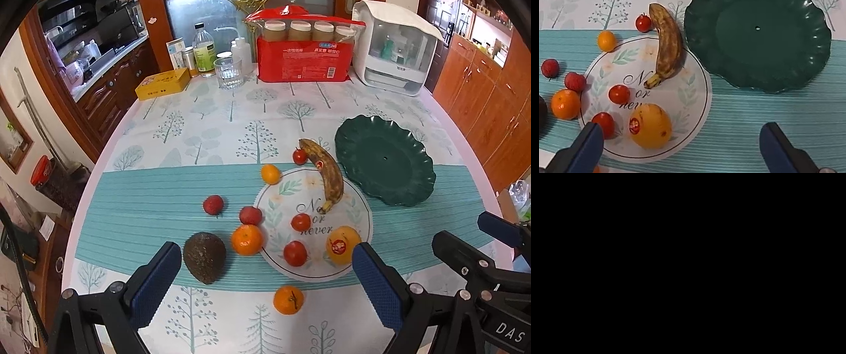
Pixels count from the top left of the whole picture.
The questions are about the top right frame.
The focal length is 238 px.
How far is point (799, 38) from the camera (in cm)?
34.8
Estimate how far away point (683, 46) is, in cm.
37.5
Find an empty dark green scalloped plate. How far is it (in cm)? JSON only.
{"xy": [757, 34], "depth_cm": 36.5}
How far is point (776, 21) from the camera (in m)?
0.374
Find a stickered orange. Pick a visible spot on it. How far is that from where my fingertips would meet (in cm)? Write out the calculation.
Where the fingertips would meet: at (683, 125), depth ≈ 12.9 cm
Stickered orange: at (650, 126), depth ≈ 25.9 cm
Ahead = object depth - fingertip depth = 25.9 - 12.9 = 13.0 cm
Right of the fingertips ≈ -3.6 cm
Down from the fingertips ≈ 3.7 cm
Straight-line distance = √(ahead² + right² + down²) = √(13.0² + (-3.6)² + 3.7²) = 14.0 cm
